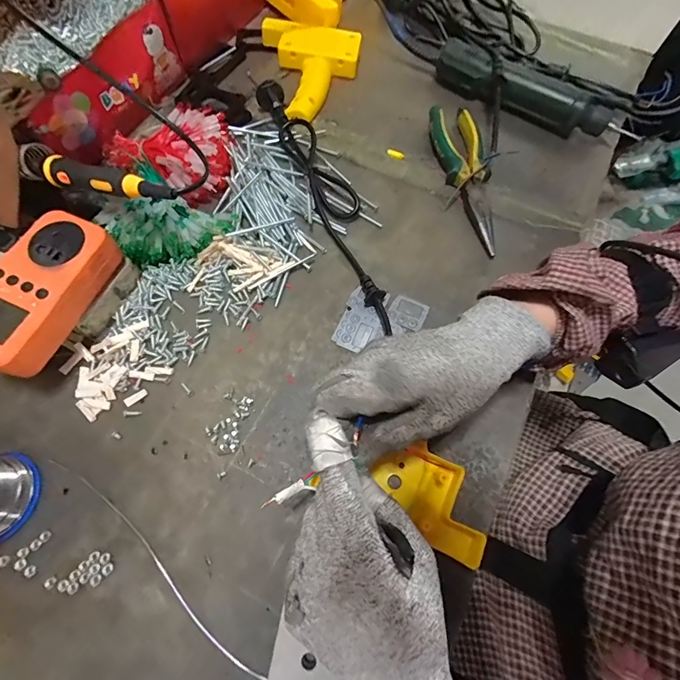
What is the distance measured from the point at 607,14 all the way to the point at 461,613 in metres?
1.003

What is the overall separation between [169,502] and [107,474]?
5.5cm

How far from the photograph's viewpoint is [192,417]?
309 millimetres

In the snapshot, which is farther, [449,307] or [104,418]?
[449,307]

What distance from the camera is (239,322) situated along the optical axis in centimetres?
34.3

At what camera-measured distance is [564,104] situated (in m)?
0.424

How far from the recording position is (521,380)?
320 millimetres

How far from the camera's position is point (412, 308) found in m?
0.353

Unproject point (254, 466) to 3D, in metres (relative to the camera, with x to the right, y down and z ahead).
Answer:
(-0.067, 0.099, 0.294)

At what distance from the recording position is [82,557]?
268 millimetres

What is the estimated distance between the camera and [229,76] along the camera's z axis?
0.477 meters

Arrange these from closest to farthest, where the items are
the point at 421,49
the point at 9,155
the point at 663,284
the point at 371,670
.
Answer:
the point at 371,670
the point at 663,284
the point at 9,155
the point at 421,49

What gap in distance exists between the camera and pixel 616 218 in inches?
51.09

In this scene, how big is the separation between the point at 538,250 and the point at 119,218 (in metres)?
0.400

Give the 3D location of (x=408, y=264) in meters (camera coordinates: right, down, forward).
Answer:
(0.068, -0.074, 0.371)

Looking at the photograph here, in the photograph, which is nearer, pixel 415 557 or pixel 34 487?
pixel 415 557

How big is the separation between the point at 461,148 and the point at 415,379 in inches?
13.89

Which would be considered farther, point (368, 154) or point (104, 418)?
point (368, 154)

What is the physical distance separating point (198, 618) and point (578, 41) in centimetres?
77.0

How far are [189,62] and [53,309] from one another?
37.7 centimetres

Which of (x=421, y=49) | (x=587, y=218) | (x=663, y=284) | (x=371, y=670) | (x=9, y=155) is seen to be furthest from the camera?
(x=421, y=49)

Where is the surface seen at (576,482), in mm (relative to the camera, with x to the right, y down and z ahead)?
(249, 150, 394)

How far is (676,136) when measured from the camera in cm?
89.3
